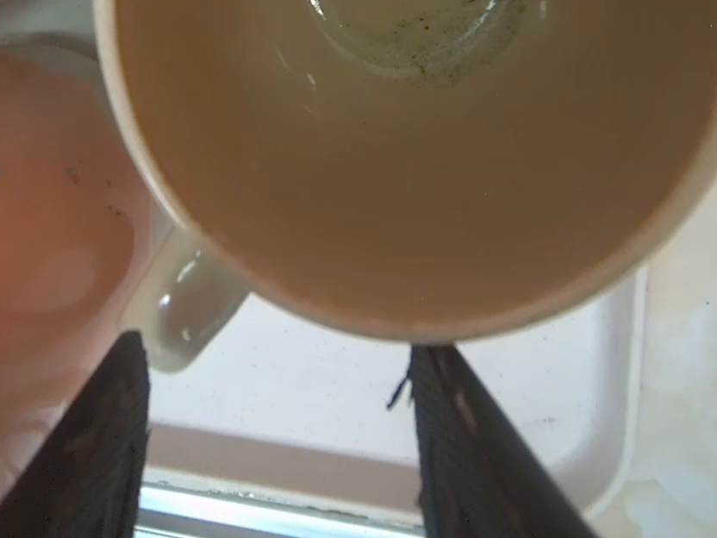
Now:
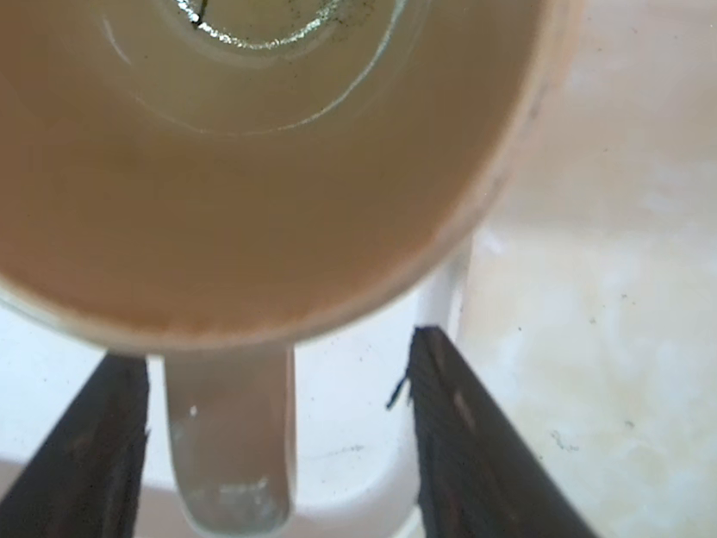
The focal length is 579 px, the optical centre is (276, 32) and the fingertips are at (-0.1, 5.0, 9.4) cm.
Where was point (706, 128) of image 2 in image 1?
out of view
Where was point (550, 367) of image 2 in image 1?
out of view
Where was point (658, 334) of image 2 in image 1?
out of view
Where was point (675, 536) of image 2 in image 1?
out of view
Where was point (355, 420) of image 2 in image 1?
[543, 395]
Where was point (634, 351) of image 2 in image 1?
out of view
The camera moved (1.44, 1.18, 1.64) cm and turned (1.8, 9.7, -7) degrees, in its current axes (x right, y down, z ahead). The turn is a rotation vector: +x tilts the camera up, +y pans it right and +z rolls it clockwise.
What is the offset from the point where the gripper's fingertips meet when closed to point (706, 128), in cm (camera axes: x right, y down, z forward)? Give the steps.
In image 1: out of view, so can't triangulate
Estimated depth ≈ 14.6 cm
Right of the camera = (x - centre x) * depth / focal length = (706 - 276) * 14.6 / 579 = 10.8 cm
Down from the camera = (y - centre y) * depth / focal length = (128 - 32) * 14.6 / 579 = 2.4 cm
Offset = (right, down, depth) - fingertips = (10.8, 2.4, 14.6) - (-0.1, 5.0, 9.4) = (10.9, -2.6, 5.2) cm
Between the fingers? no
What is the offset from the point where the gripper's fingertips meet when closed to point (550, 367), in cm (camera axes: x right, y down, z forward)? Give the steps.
In image 1: out of view, so can't triangulate
Estimated depth ≈ 15.6 cm
Right of the camera ≈ 7.4 cm
Down from the camera ≈ 8.5 cm
Offset = (right, down, depth) - fingertips = (7.4, 8.5, 15.6) - (-0.1, 5.0, 9.4) = (7.5, 3.5, 6.2) cm
Between the fingers? no
